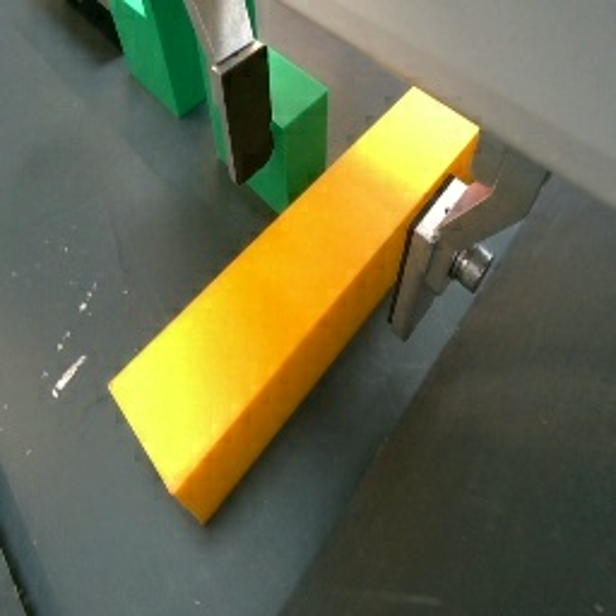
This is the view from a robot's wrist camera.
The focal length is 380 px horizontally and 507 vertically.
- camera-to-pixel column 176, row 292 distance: 182 mm
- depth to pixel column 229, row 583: 129 mm
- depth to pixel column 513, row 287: 152 mm
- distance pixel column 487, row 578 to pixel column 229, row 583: 84 mm
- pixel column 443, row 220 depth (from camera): 96 mm
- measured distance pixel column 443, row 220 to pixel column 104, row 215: 183 mm
